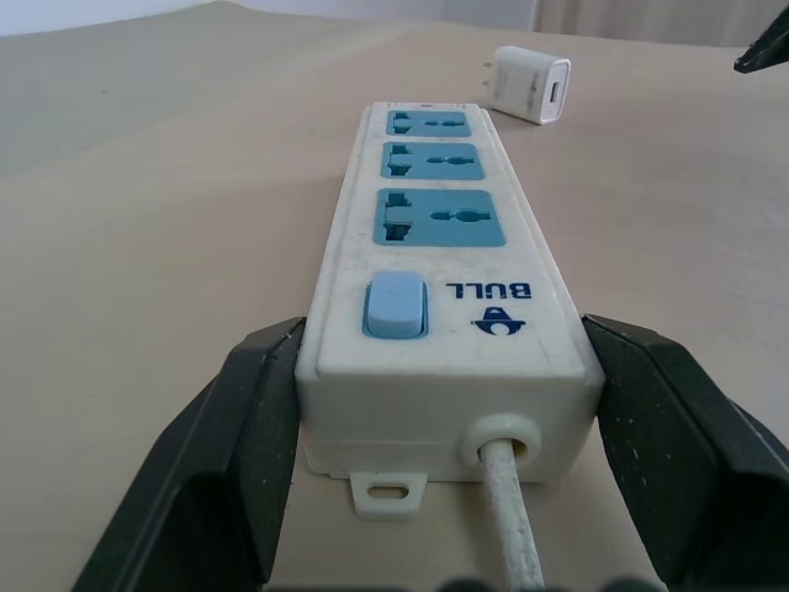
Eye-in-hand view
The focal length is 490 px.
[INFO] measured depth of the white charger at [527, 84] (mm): 297
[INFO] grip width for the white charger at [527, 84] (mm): 48
